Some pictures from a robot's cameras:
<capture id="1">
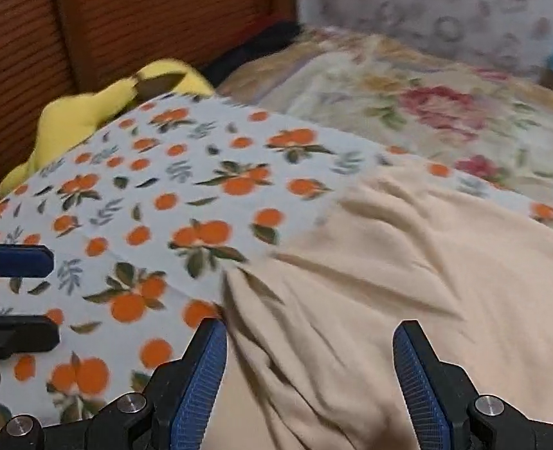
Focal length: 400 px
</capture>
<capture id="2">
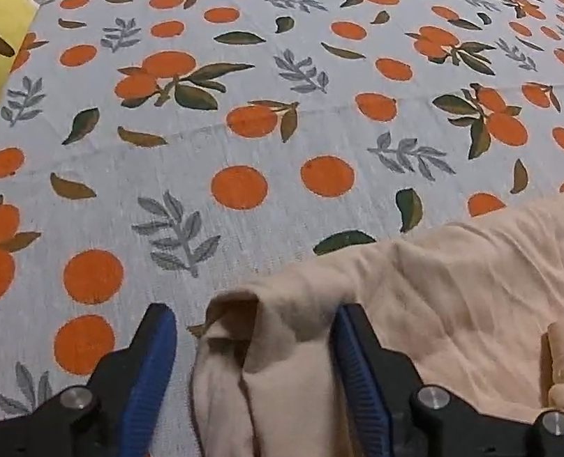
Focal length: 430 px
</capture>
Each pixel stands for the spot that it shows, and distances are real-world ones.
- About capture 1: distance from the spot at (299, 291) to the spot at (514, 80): 123.6 centimetres
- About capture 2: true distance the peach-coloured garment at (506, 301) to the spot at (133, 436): 11.8 centimetres
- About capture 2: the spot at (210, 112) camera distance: 17.6 centimetres
